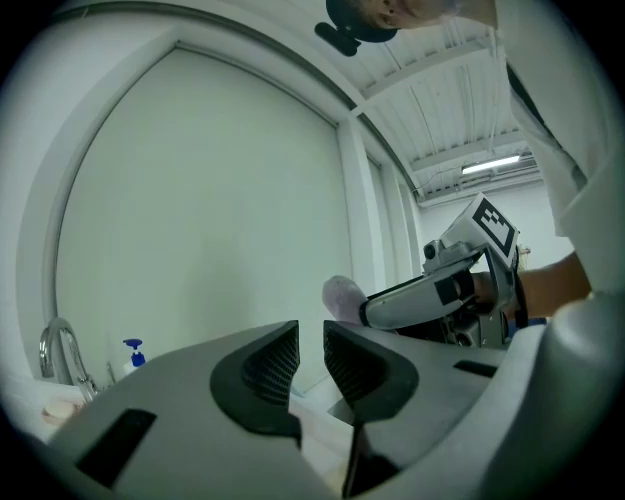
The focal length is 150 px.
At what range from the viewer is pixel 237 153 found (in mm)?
616

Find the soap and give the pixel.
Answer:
(340, 292)

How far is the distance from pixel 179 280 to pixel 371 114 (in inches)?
85.03

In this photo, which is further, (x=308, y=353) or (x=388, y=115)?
(x=388, y=115)

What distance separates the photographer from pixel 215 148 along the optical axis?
1.777 ft

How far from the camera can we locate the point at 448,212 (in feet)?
9.96

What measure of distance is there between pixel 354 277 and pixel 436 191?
3.99 metres

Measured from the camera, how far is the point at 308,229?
0.87 meters

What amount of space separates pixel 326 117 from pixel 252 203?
51.55 inches

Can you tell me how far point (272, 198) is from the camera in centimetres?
72.8

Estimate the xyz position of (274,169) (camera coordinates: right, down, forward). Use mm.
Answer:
(-209, -444, 758)

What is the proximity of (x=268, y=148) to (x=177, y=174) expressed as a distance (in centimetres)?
50.5

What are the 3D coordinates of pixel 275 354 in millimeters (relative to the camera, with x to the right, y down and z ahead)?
(-20, 57, 72)

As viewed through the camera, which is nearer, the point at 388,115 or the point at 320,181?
the point at 320,181

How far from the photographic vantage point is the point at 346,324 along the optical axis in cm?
9.6

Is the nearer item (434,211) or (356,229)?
(356,229)

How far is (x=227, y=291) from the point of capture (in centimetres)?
52.7

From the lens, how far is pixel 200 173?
0.50m
